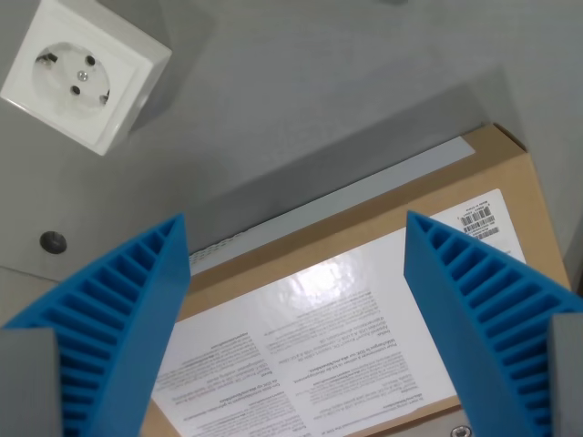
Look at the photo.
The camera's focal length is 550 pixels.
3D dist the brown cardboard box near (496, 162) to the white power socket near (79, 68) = 0.233 m
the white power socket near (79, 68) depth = 0.303 m
